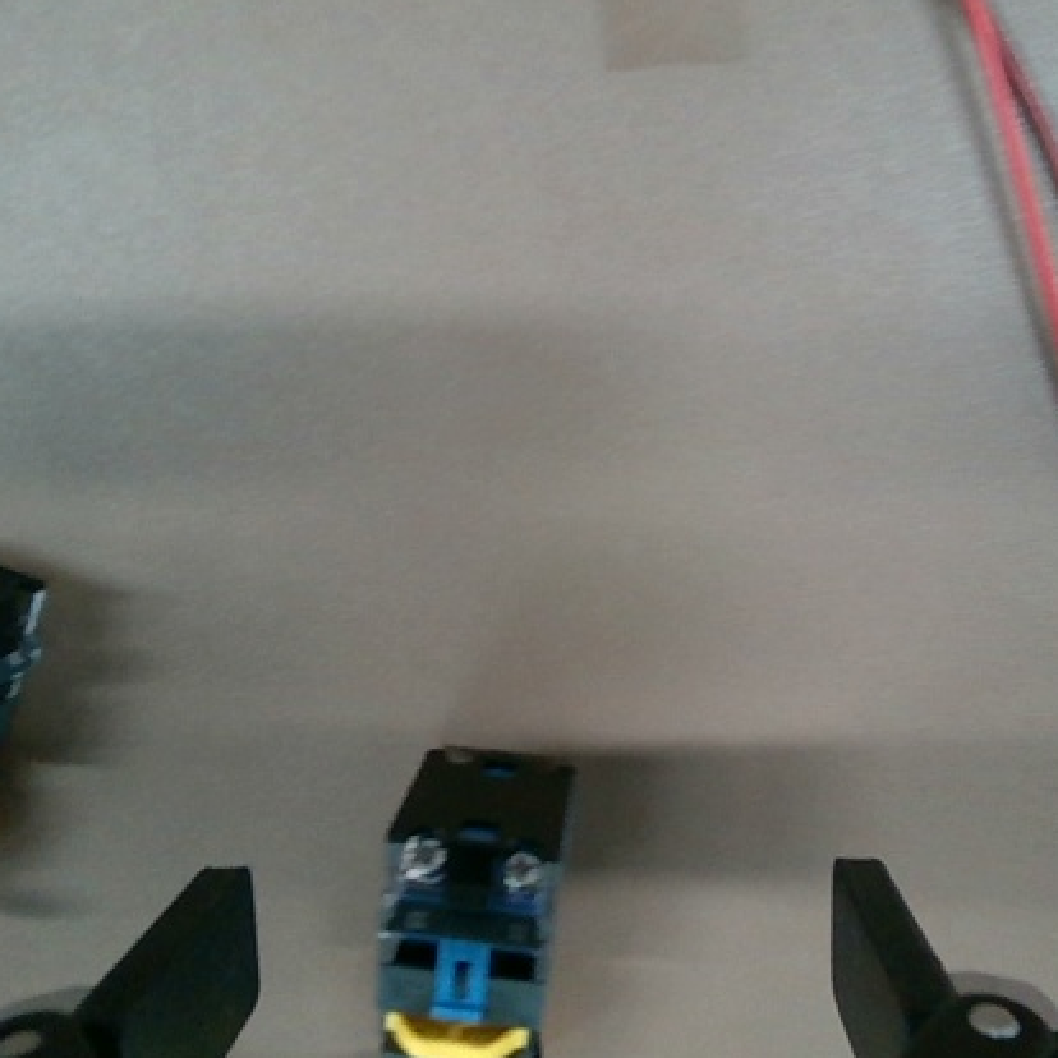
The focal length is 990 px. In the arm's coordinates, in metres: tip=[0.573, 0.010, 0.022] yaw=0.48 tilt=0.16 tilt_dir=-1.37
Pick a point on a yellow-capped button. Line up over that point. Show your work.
Yellow-capped button: pixel (471, 898)
Where the gripper would land: (548, 886)
Error right in the image ≈ -0.013 m
Error up in the image ≈ -0.002 m
Image right, in the arm's axes = (cos(yaw), sin(yaw)) = (cos(0.48), sin(0.48)) = (0.887, 0.462)
Image up, in the arm's axes = (-sin(yaw), cos(yaw)) = (-0.462, 0.887)
Move = error right × image right + error up × image up = -0.013 × (0.887, 0.462) + (-0.002) × (-0.462, 0.887) = (-0.011, -0.008) m
Target = tip + move = (0.573, 0.010) + (-0.011, -0.008) = (0.562, 0.002) m
Distance to move = √((-0.011)² + (-0.008)²) = 0.014 m
Lined up before the move (within 0.02 m)? 0.014 < 0.02, so yes
